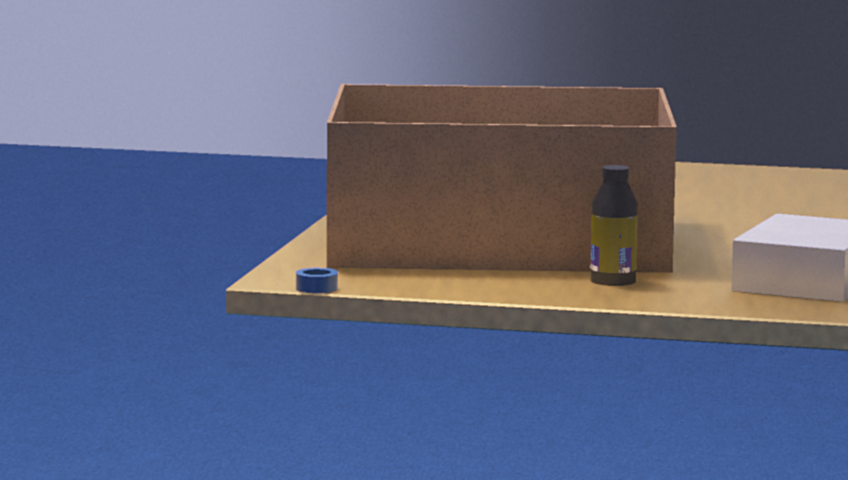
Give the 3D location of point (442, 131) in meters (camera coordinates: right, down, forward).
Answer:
(0.021, -0.124, 3.388)

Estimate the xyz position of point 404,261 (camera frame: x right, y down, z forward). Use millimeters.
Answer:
(-23, 25, 3419)

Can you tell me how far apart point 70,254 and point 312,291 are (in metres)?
3.684

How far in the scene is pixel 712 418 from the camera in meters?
5.500

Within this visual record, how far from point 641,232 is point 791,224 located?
0.172 meters

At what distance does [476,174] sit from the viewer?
3.396 meters

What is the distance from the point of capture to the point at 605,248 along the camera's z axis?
3.334 metres

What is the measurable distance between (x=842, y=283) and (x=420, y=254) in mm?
491

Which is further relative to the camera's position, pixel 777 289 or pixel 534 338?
pixel 534 338

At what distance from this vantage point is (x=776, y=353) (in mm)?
6007

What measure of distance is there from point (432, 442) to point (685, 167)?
1.350 m

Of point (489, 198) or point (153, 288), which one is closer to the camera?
point (489, 198)

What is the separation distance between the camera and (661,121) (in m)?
3.605

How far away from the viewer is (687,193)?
12.810 feet

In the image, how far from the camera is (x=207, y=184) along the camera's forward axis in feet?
25.605

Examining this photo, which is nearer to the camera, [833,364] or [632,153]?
[632,153]

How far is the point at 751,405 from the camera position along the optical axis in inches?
220.31
